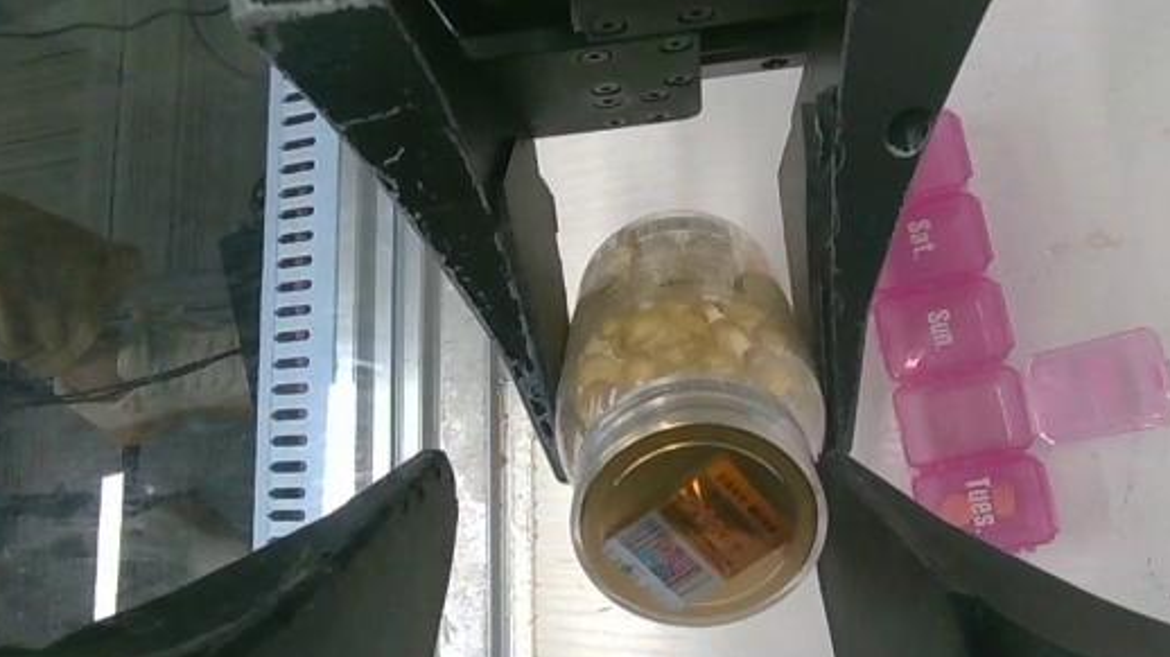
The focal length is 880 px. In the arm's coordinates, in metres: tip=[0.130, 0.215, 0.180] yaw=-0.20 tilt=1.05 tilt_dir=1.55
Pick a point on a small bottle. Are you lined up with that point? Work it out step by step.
Small bottle: pixel (692, 409)
Spot straight below the gripper: (634, 469)
Offset right in the picture ≈ 0.014 m
Offset up in the picture ≈ 0.009 m
Picture right, in the arm's axes = (cos(yaw), sin(yaw)) = (cos(-0.20), sin(-0.20)) = (0.980, -0.199)
Picture up, in the arm's axes = (-sin(yaw), cos(yaw)) = (0.199, 0.980)
Move = offset right × picture right + offset up × picture up = 0.014 × (0.980, -0.199) + 0.009 × (0.199, 0.980) = (0.016, 0.006) m
Target = tip + move = (0.130, 0.215) + (0.016, 0.006) = (0.146, 0.221) m
Length of the move = √(0.016² + 0.006²) = 0.017 m
Lined up (within 0.02 m)? 0.017 < 0.02, so yes
